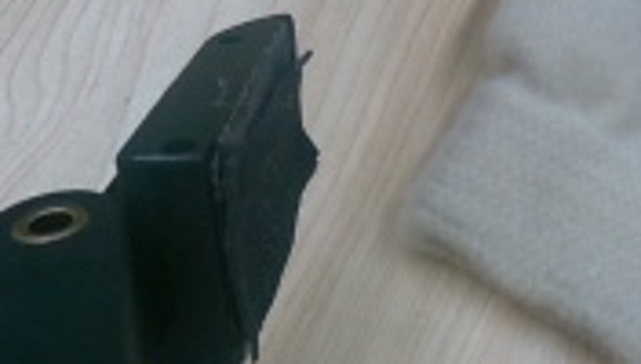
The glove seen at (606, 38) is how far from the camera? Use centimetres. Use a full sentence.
The distance from the camera to the glove seen at (606, 38) is 21.1 cm.
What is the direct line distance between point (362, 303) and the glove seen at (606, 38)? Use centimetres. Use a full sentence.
Taking depth into account, point (362, 303) and the glove seen at (606, 38) are 9.9 cm apart.
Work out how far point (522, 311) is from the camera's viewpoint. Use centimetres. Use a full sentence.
The camera sees point (522, 311) at a depth of 20.5 cm.
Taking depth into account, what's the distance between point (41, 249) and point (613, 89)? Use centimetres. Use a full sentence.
The straight-line distance between point (41, 249) and point (613, 89) is 17.2 cm.
